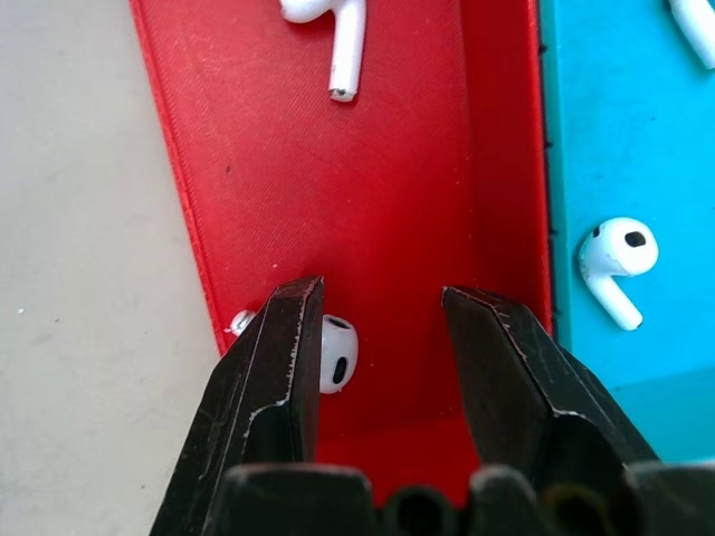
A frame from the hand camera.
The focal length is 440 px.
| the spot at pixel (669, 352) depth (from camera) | 12.6 centimetres. |
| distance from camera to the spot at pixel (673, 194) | 11.6 centimetres. |
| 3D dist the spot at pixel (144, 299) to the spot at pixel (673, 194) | 14.1 centimetres. |
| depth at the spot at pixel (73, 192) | 10.6 centimetres. |
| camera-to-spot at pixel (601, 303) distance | 11.7 centimetres. |
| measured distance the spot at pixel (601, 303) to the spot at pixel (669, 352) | 3.0 centimetres. |
